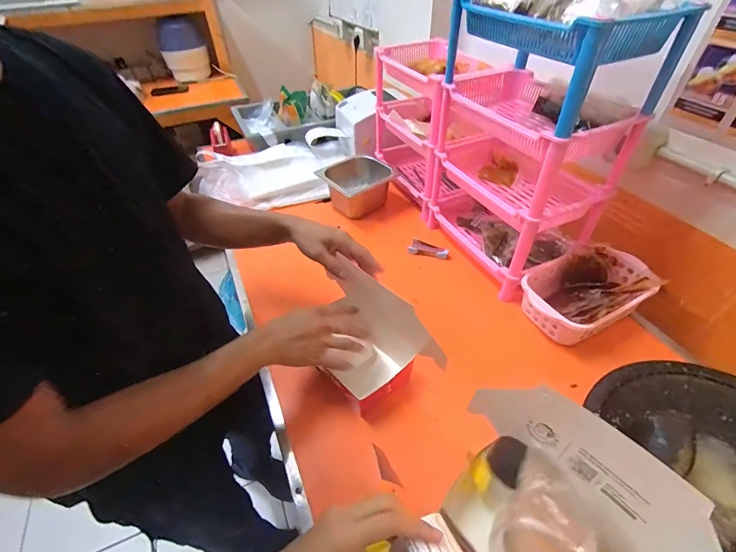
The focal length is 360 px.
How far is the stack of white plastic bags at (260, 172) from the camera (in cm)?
106.4
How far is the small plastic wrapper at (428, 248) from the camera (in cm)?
84.9
